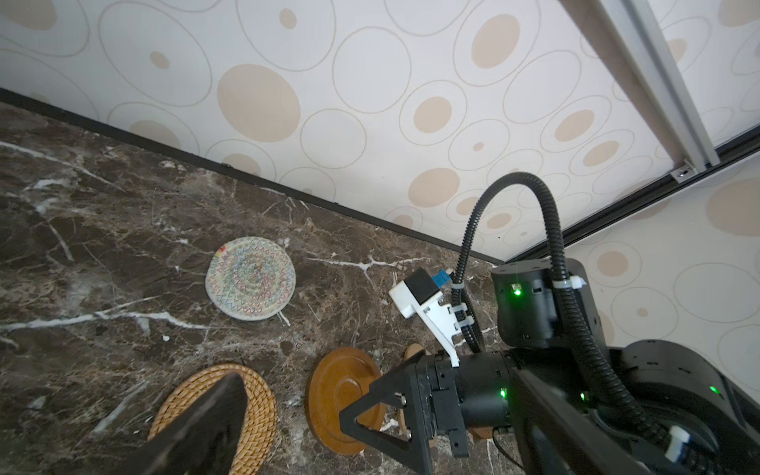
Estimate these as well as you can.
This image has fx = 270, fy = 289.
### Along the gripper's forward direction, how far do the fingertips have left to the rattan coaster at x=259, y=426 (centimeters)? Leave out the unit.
10.2

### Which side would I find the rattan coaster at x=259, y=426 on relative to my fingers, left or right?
left

